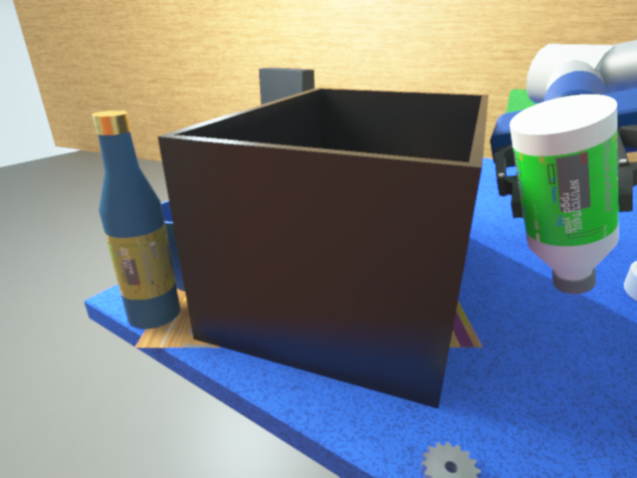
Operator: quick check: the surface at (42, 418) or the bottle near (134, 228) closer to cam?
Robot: bottle near (134, 228)
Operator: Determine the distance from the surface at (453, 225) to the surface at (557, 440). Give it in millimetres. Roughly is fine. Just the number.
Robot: 207
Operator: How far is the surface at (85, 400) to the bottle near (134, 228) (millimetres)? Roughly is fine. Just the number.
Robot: 1363
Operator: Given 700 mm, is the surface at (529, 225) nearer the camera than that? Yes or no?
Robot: yes
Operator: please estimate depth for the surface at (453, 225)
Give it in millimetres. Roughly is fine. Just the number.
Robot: 287
